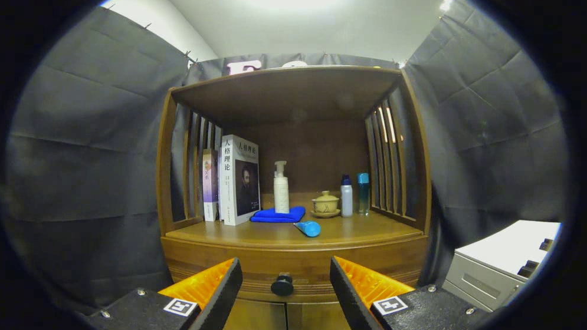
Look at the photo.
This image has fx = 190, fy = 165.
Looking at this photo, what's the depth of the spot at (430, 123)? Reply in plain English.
The spot at (430, 123) sits about 1019 mm away.
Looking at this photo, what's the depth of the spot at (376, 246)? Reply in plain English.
The spot at (376, 246) sits about 278 mm away.
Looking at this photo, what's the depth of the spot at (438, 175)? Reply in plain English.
The spot at (438, 175) sits about 946 mm away.
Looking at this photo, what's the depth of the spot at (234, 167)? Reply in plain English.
The spot at (234, 167) sits about 484 mm away.
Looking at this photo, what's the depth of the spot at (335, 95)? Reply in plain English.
The spot at (335, 95) sits about 468 mm away.
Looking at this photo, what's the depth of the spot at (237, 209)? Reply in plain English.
The spot at (237, 209) sits about 478 mm away.
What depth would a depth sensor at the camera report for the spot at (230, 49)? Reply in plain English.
Looks like 2145 mm.
